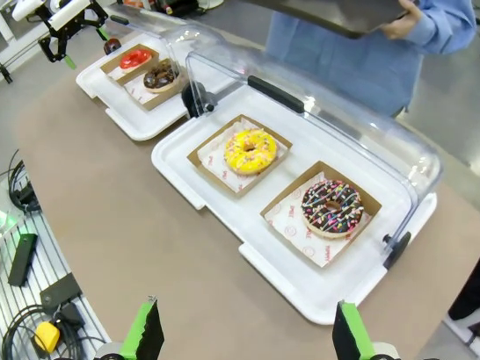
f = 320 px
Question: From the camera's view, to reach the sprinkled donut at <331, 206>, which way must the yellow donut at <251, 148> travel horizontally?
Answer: right

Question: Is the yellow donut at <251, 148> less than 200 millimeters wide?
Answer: yes

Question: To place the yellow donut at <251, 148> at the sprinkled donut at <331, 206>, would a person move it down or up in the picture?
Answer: down

